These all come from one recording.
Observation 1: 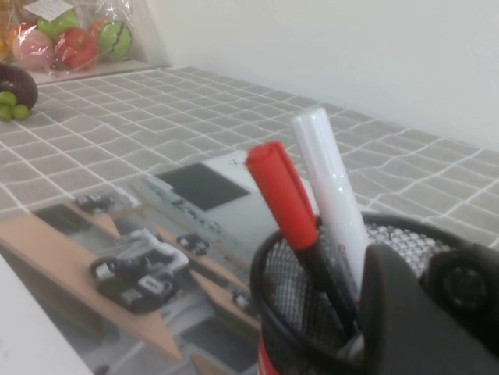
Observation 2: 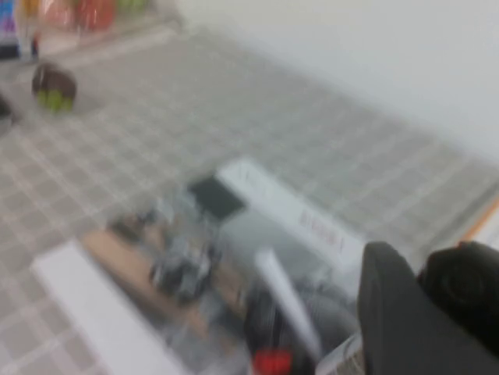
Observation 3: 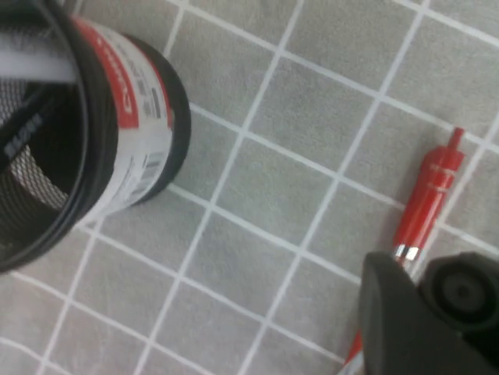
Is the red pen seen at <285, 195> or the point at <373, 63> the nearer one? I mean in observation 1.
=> the red pen seen at <285, 195>
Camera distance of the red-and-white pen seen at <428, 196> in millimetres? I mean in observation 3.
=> 207 millimetres
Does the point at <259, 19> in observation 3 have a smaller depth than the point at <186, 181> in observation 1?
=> yes
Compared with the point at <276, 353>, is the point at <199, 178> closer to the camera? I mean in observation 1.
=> no
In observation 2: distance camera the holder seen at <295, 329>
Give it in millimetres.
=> 356 millimetres
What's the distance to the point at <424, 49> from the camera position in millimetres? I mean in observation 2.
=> 672 millimetres
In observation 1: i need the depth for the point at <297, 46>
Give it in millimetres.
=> 737 millimetres
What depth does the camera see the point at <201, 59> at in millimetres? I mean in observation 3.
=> 221 millimetres
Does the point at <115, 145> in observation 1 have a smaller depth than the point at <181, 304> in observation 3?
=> no
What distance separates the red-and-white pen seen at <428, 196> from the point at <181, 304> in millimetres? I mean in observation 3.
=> 129 millimetres
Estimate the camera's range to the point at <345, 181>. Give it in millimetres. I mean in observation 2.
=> 625 millimetres
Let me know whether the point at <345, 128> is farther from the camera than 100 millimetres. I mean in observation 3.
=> yes
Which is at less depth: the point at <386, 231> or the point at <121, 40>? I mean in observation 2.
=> the point at <386, 231>
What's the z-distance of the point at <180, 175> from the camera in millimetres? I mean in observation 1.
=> 409 millimetres
